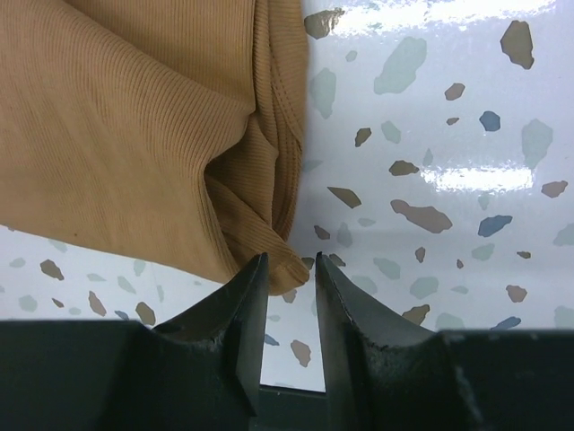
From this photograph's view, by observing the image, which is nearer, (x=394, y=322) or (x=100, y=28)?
(x=394, y=322)

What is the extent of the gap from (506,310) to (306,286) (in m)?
0.107

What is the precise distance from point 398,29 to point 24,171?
0.620ft

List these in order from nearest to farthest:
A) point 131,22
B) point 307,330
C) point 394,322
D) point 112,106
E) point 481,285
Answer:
1. point 394,322
2. point 112,106
3. point 131,22
4. point 481,285
5. point 307,330

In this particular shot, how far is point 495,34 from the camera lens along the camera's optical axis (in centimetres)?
14.3

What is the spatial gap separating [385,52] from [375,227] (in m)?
0.083

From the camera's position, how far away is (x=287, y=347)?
0.225 meters

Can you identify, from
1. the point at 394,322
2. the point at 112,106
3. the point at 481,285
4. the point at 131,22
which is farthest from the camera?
the point at 481,285

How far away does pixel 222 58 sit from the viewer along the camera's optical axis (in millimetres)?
150

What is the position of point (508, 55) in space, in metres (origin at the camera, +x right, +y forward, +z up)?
(0.089, 0.145, 0.069)

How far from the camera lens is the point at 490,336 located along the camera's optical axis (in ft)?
0.109

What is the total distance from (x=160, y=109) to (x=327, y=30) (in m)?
0.083

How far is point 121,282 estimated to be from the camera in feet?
0.787

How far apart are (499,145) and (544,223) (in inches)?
1.73

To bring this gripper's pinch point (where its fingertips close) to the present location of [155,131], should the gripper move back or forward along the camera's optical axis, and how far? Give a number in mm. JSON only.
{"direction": "back", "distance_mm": 18}

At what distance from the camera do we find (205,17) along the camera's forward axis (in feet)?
0.488

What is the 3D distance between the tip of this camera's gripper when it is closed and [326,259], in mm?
20

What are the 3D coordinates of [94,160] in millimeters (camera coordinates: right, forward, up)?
(-92, 162, 28)

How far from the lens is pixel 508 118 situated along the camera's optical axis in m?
0.153

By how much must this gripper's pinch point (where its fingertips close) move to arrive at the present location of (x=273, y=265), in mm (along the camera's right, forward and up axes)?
(-8, 11, -2)

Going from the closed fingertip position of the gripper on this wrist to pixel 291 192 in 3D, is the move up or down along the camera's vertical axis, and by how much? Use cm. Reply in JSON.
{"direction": "up", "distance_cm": 3.2}

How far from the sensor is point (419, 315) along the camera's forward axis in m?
0.195

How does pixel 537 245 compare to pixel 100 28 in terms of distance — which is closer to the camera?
pixel 100 28

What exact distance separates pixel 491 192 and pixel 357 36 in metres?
0.095

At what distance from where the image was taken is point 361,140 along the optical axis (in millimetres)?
171

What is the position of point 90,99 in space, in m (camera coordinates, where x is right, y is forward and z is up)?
(-0.082, 0.141, 0.049)

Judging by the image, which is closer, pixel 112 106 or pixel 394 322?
pixel 394 322
